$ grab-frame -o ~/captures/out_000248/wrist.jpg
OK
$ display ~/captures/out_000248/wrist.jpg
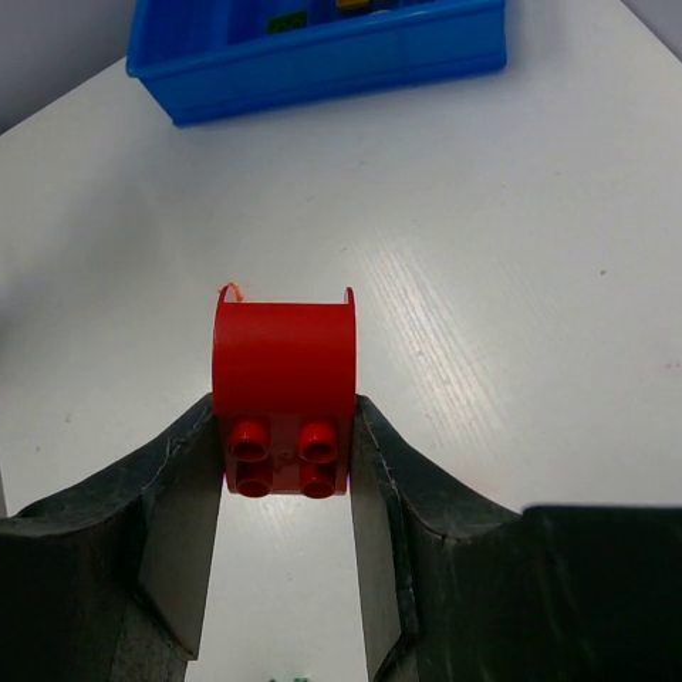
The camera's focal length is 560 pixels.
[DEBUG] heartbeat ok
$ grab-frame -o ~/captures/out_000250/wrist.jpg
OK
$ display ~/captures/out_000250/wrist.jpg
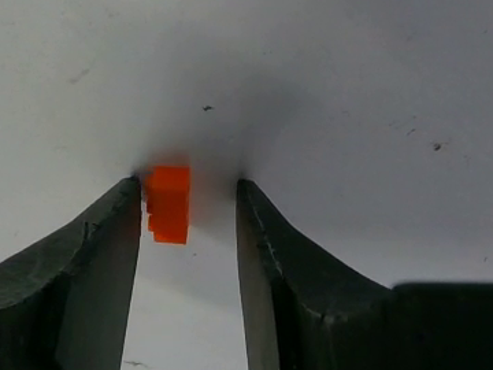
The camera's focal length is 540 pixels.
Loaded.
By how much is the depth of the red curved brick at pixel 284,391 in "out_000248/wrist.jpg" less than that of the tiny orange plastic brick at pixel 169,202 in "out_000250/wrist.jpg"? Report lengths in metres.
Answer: 0.028 m
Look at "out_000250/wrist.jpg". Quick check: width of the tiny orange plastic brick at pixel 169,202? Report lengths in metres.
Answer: about 0.012 m
